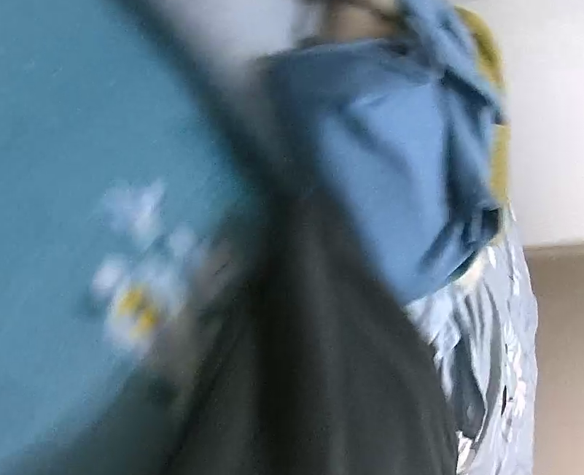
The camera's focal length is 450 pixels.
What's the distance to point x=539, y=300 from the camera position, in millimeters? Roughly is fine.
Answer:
2577 mm
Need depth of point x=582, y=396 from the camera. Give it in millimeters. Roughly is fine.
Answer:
1919 mm
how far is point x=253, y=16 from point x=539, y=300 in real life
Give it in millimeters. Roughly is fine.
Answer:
2864 mm
